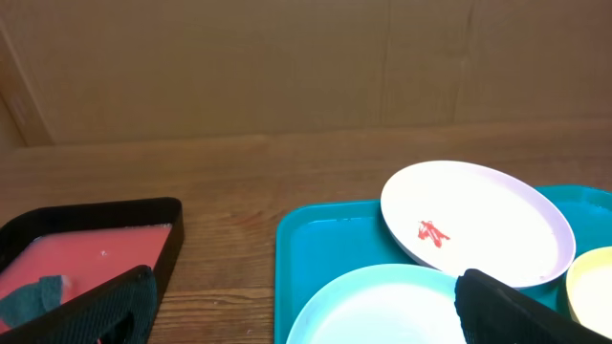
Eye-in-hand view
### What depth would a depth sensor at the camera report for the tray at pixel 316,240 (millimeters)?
345 mm

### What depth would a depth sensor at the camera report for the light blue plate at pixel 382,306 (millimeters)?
268 mm

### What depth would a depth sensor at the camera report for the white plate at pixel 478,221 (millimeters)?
348 mm

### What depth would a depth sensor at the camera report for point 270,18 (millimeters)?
518 mm

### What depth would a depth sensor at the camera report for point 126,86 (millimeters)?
565 mm

